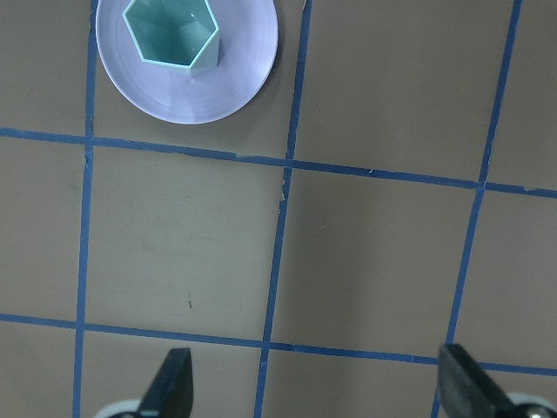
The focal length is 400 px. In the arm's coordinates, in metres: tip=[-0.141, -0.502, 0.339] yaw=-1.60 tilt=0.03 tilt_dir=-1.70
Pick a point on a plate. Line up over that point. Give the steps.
Plate: pixel (235, 84)
Where the gripper would land: (285, 224)
Error right in the picture ≈ -0.056 m
Error up in the picture ≈ 0.168 m
Picture right, in the arm's axes = (cos(yaw), sin(yaw)) = (cos(-1.60), sin(-1.60)) = (-0.029, -1.000)
Picture up, in the arm's axes = (-sin(yaw), cos(yaw)) = (1.000, -0.029)
Move = error right * picture right + error up * picture up = -0.056 * (-0.029, -1.000) + 0.168 * (1.000, -0.029) = (0.170, 0.051) m
New position = tip + move = (-0.141, -0.502) + (0.170, 0.051) = (0.029, -0.451) m
Length of the move = sqrt(0.170^2 + 0.051^2) = 0.177 m
Lined up before moving (within 0.02 m)? 0.177 >= 0.02, so no
